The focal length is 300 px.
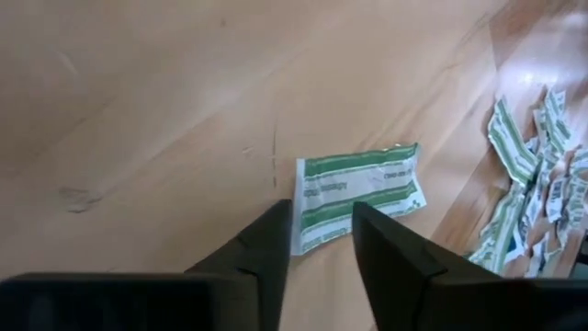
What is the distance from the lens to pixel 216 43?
0.223 ft

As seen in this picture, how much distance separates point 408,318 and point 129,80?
7.9cm

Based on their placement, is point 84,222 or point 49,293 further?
point 84,222

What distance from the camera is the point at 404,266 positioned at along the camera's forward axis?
0.067 meters

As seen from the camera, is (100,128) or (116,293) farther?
(100,128)

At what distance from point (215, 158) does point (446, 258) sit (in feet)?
0.186

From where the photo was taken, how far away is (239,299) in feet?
0.147

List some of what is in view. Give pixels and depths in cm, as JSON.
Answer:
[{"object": "counter", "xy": [138, 109], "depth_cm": 6.2}]

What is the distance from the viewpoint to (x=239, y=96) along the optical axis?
68mm

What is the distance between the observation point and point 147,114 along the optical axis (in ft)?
0.207

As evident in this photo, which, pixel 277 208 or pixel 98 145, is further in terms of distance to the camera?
pixel 277 208

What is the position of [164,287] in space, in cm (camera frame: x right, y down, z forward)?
(-1.5, 1.4, 3.4)

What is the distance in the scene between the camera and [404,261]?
0.219 feet

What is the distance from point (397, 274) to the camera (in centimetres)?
7.1

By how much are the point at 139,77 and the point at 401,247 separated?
0.070m

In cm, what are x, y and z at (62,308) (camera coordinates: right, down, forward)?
(-2.7, 1.7, 3.5)

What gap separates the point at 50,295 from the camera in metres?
0.034

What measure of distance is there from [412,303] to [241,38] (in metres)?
0.070
